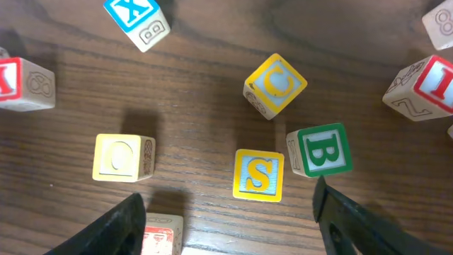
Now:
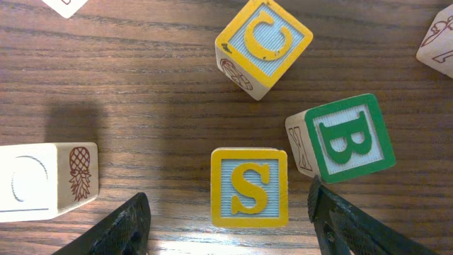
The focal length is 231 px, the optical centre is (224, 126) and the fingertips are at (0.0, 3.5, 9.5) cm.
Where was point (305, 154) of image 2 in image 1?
[296, 159]
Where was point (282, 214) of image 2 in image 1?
[278, 193]
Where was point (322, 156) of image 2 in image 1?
[306, 160]
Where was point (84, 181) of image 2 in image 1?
[148, 163]
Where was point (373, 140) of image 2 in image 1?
[340, 153]
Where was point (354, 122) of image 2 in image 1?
[328, 140]
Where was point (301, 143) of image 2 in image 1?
[294, 151]
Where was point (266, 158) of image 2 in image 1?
[270, 158]
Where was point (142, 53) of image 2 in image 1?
[192, 80]
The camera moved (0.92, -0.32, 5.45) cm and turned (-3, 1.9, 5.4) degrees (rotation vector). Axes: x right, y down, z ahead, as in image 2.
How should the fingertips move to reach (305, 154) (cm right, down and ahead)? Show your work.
Same point in image 1: (296, 159)
Lens distortion: small, but the shift is too small to rely on once the turn is undone
Depth by eye ≈ 10.0 cm
Right of the camera = (x - centre x) · depth / focal length = (305 - 224) · 10.0 / 231 = 3.5 cm
Down from the camera = (y - centre y) · depth / focal length = (154 - 126) · 10.0 / 231 = 1.2 cm
From the fingertips = (right, down, depth) - fingertips = (3.5, 1.2, 10.0) - (0.0, 3.5, 9.5) = (3.5, -2.3, 0.5) cm
Between the fingers? no
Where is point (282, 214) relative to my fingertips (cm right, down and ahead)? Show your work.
Same point in image 1: (278, 193)
Lens distortion: small
Corrected for the turn = (278, 193) rotated by (3, -1.9, -5.4) degrees = (275, 175)
Disparity in y = 175 - 214 = -39 px
Pixels from centre = 175 - 126 = 49 px
Depth = (focal length · move down - pixels from centre · move ahead) / disparity = (231 · (-0.32) - 49 · 5.45) / (-39) = (-73.92 - 267.05) / (-39) = -340.97 / (-39) = 8.7 cm
Right of the camera = (x - centre x) · depth / focal length = (282 - 224) · 8.7 / 231 = 2.2 cm
Down from the camera = (y - centre y) · depth / focal length = (214 - 126) · 8.7 / 231 = 3.3 cm
From the fingertips = (right, down, depth) - fingertips = (2.2, 3.3, 8.7) - (0.0, 3.5, 9.5) = (2.2, -0.2, -0.8) cm
Between the fingers? maybe
